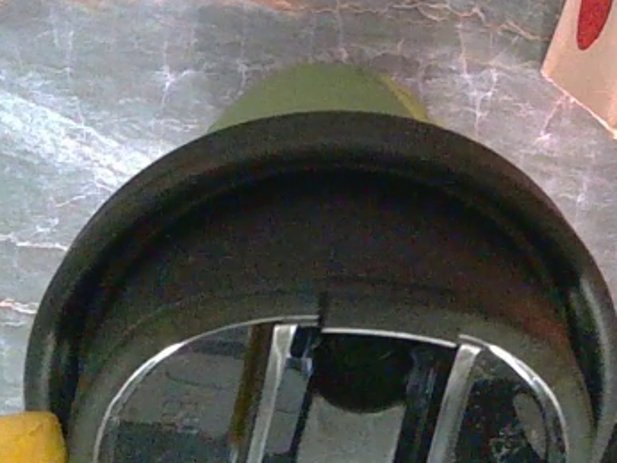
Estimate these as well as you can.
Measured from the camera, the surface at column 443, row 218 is 88 mm away.
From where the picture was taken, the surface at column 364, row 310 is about 77 mm away.
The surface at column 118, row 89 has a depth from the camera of 199 mm.
